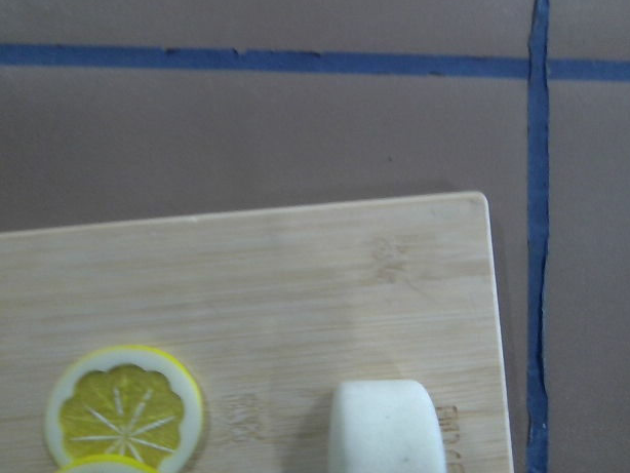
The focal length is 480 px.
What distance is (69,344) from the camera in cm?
18.6

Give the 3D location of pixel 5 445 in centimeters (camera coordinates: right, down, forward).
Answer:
(-11.9, 8.1, 18.2)

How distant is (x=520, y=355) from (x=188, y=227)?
0.153 metres

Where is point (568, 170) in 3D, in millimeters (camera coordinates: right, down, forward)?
(114, -30, 215)

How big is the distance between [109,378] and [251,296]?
6.3 centimetres

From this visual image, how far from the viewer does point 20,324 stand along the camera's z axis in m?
0.185

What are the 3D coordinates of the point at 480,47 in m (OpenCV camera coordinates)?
(0.074, -0.084, 0.213)

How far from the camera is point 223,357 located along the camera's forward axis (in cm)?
19.1

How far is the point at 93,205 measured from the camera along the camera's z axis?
200mm

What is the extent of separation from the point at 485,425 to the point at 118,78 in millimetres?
211

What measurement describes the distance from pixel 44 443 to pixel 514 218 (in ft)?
0.703

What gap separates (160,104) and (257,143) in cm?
4.4

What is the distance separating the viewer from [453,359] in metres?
0.195

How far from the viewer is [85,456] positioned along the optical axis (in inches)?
7.18

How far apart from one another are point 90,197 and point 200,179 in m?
0.046

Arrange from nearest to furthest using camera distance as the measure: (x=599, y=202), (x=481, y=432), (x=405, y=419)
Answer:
(x=405, y=419)
(x=481, y=432)
(x=599, y=202)

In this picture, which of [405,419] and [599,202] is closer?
[405,419]

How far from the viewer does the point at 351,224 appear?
19.6 centimetres

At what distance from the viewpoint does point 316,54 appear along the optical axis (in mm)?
209

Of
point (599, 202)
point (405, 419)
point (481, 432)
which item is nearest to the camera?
point (405, 419)

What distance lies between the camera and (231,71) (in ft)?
0.680

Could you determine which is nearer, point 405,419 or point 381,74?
point 405,419

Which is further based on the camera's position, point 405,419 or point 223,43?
point 223,43
